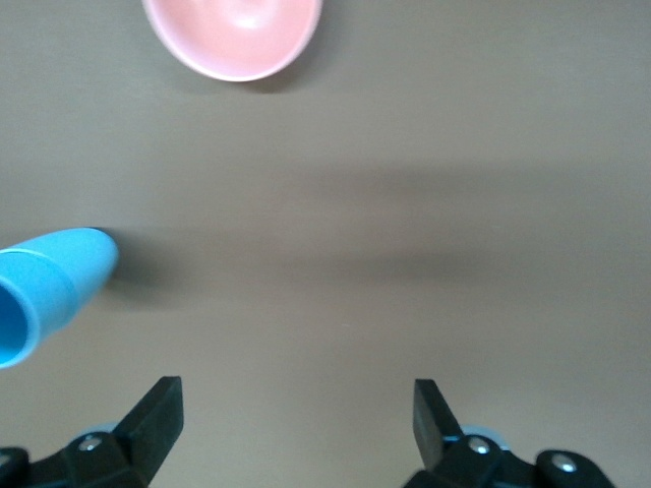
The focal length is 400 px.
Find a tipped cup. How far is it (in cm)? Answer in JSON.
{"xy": [52, 289], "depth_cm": 30.3}
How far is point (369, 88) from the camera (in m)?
0.379
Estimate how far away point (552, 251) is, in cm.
44.4
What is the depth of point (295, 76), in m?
0.372
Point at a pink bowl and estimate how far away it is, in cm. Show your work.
Location: (233, 35)
Edges: (161, 41), (309, 41)
Size in pixels = 309 - 161 = 148 px
Actual size ≈ 11.9 cm
Depth = focal length * actual size / size in pixels = 400 * 11.9 / 148 = 32.2 cm
